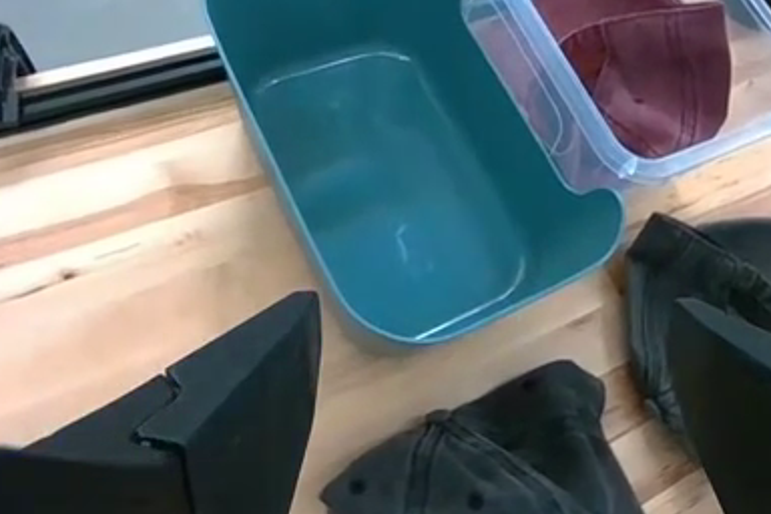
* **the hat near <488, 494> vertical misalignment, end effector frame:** 8.1 inches down
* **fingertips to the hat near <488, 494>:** 10.9 inches
